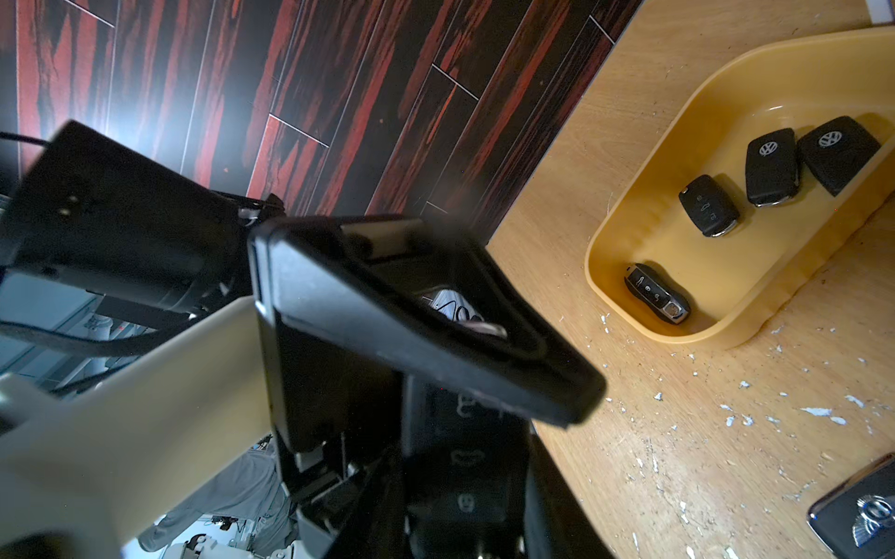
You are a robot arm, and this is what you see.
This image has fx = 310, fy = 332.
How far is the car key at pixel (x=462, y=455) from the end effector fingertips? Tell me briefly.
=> It's 0.8 inches.
